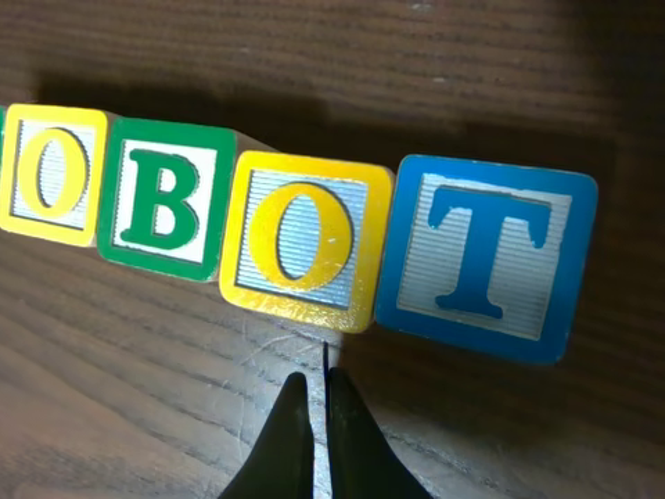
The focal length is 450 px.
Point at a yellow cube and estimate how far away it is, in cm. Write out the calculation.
Location: (56, 136)
Edges: (43, 237), (59, 107)
Apparent size = √((59 - 43)² + (237 - 107)²) = 131 px
Physical size ≈ 2.9 cm
Distance from the camera = focal length × physical size / apparent size = 450 × 2.9 / 131 = 10.0 cm
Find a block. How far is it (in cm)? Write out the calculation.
Location: (491, 219)
Edges: (388, 238), (581, 273)
Apparent size = √((581 - 388)² + (273 - 238)²) = 196 px
Physical size ≈ 3.0 cm
Distance from the camera = focal length × physical size / apparent size = 450 × 3.0 / 196 = 6.9 cm
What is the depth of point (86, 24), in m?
0.135
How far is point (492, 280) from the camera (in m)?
0.072
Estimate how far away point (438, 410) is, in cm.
10.5
